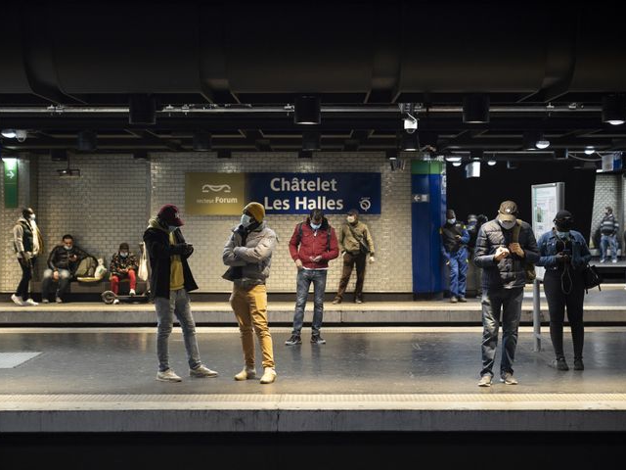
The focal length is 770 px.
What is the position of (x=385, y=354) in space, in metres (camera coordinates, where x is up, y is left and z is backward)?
(-1.54, -0.93, -9.84)

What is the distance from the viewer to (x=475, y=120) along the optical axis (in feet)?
21.4

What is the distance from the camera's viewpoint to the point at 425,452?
661 centimetres

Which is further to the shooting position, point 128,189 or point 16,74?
point 128,189

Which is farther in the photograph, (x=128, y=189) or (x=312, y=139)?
(x=128, y=189)

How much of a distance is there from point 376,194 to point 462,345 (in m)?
6.05

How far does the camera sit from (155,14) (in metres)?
5.25

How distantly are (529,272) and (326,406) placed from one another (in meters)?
2.65

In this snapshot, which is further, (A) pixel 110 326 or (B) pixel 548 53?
(A) pixel 110 326

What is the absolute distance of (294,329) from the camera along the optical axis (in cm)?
1055

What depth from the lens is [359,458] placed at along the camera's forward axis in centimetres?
668

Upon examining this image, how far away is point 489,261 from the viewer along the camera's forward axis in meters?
7.45

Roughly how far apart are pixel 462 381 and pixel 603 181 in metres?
24.0

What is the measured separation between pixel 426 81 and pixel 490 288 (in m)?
2.83

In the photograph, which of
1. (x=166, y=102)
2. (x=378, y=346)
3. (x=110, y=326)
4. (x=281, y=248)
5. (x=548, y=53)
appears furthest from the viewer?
(x=281, y=248)

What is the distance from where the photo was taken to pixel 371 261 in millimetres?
14663

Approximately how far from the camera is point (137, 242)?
16.3 m

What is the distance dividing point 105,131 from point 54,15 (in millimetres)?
7757

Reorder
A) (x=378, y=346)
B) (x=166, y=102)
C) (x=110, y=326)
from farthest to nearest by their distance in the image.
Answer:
(x=110, y=326) > (x=378, y=346) > (x=166, y=102)

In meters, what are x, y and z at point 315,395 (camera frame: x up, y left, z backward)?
(-1.50, -0.02, -7.21)

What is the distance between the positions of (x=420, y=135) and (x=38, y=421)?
7996 mm

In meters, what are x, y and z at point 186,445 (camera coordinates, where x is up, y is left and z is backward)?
(-1.82, 1.10, -6.67)

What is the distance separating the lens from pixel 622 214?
97.0 feet
